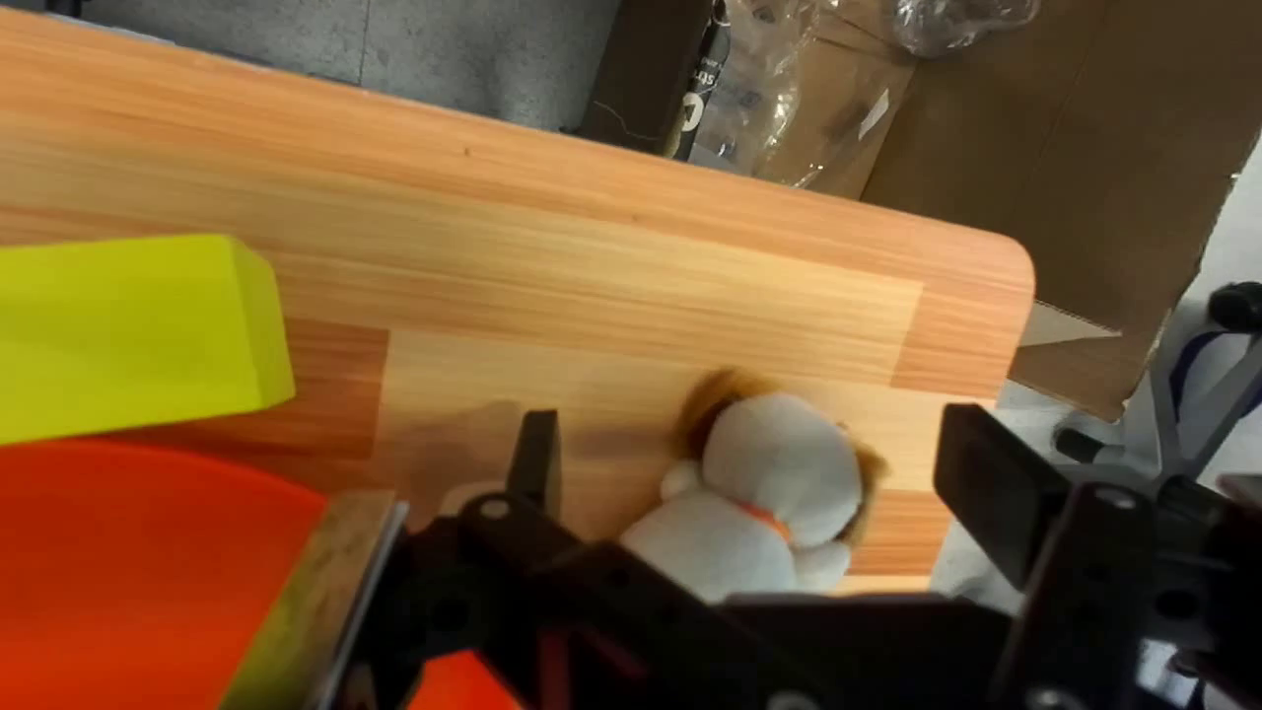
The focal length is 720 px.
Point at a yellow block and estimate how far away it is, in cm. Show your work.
Location: (122, 336)
Edges: (125, 239), (148, 425)
Span in pixels = √((148 - 125)² + (425 - 239)²) = 187 px
Physical span ≈ 2.8 cm
Distance from the camera = focal length · physical span / span in pixels = 720 · 2.8 / 187 = 10.8 cm
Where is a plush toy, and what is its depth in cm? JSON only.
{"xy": [780, 474], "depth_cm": 17.0}
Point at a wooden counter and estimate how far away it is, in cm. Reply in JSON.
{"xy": [593, 256], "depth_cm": 16.2}
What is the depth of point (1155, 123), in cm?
55.7
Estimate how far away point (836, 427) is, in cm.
18.1
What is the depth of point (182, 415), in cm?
11.0
